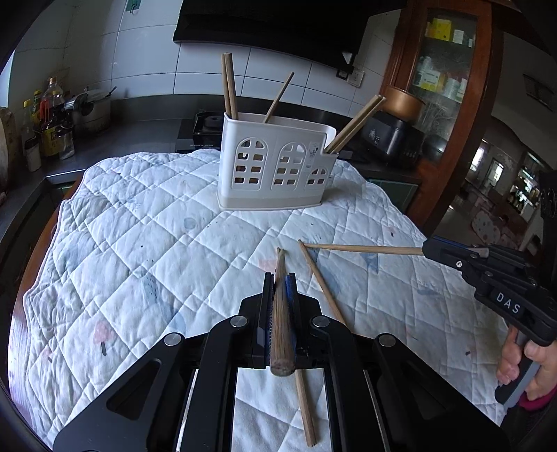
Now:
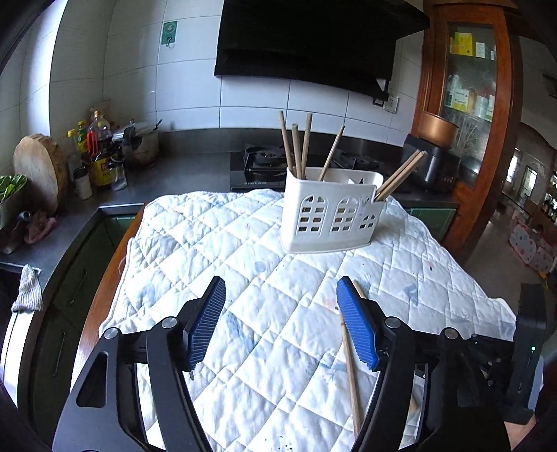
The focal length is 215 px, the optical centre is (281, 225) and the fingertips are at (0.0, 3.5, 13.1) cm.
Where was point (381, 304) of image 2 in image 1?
[332, 269]
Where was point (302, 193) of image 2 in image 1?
[237, 135]
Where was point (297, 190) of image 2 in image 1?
[232, 132]
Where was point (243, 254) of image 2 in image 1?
[173, 210]
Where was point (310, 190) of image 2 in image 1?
[247, 133]
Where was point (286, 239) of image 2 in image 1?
[222, 194]
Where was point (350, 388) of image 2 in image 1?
[295, 375]
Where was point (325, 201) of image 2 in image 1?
[264, 146]
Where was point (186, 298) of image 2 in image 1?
[107, 259]
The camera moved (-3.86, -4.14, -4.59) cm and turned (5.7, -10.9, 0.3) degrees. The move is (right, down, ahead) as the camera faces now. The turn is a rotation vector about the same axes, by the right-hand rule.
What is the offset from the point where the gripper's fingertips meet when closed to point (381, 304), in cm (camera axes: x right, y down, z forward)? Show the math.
Match in image 1: (332, 269)
Lens distortion: too large to triangulate
Estimated depth ≈ 30.3 cm
Right of the camera ≈ 16.1 cm
Down from the camera ≈ 12.7 cm
From the fingertips = (right, down, depth) - fingertips = (16.1, 12.7, 30.3) - (0.0, 3.5, 13.1) = (16.1, 9.2, 17.2) cm
If I closed now, would that point be between the fingertips? no
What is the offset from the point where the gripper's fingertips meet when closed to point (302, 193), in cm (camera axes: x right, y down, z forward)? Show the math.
Match in image 1: (237, 135)
Lens distortion: too large to triangulate
Estimated depth ≈ 32.3 cm
Right of the camera = (x - centre x) · depth / focal length = (302 - 281) · 32.3 / 215 = 3.2 cm
Down from the camera = (y - centre y) · depth / focal length = (193 - 225) · 32.3 / 215 = -4.8 cm
From the fingertips = (right, down, depth) - fingertips = (3.2, -4.8, 32.3) - (0.0, 3.5, 13.1) = (3.2, -8.3, 19.2) cm
If I closed now, would that point be between the fingertips? no
